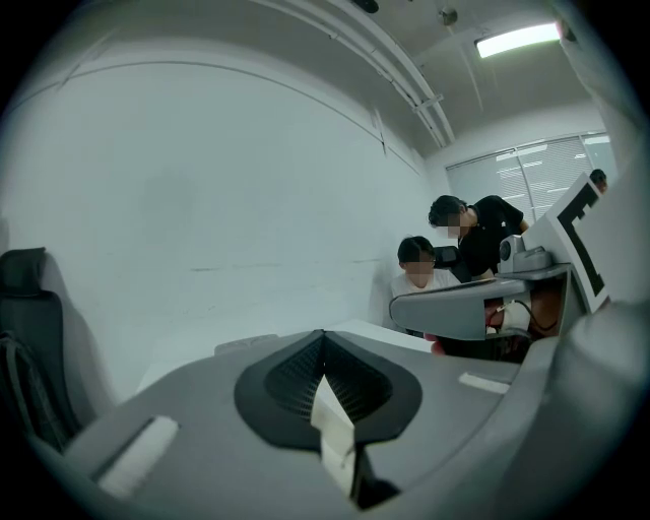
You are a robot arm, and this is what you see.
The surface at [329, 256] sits 745 millimetres from the camera.
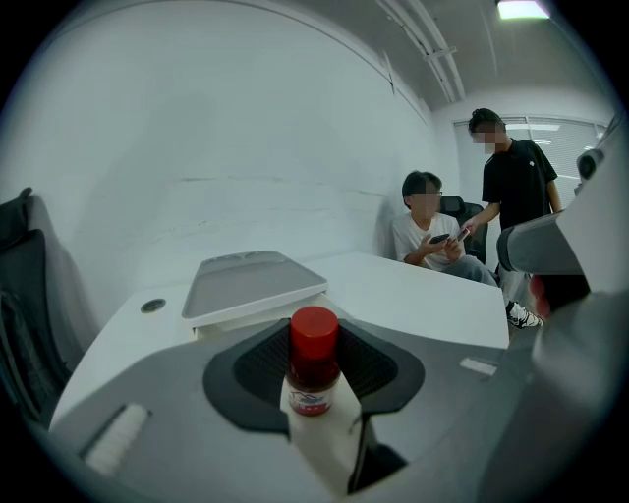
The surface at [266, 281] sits 213 millimetres from the camera.
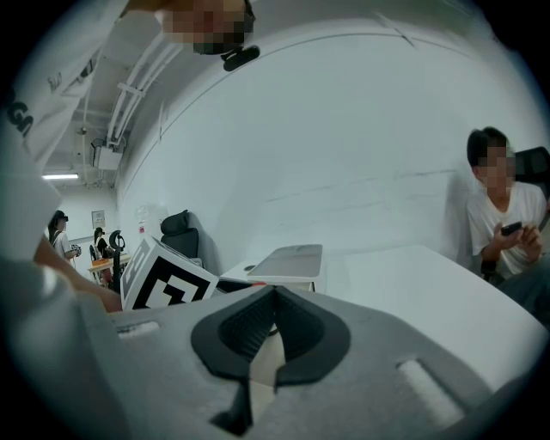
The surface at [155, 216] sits 964 millimetres from the camera.
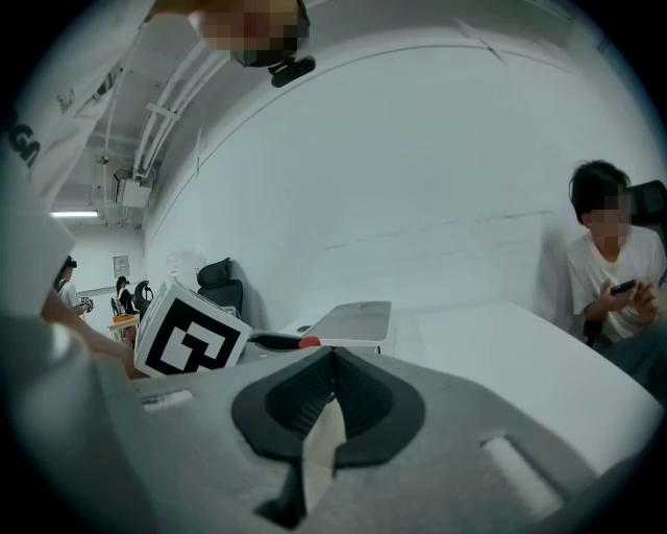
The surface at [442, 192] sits 480 millimetres from the camera.
